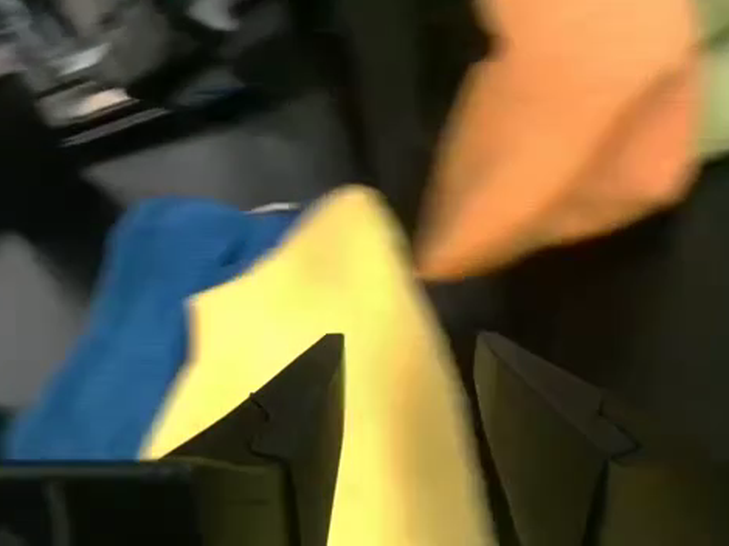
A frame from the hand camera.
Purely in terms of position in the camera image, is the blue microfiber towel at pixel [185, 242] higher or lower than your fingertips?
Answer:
higher
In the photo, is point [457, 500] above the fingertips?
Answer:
no
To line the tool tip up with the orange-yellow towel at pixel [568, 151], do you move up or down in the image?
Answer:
up
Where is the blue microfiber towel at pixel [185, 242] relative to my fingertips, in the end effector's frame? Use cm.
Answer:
left: 12, then down: 3, then forward: 19
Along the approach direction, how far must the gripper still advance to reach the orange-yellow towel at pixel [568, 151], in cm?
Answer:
6
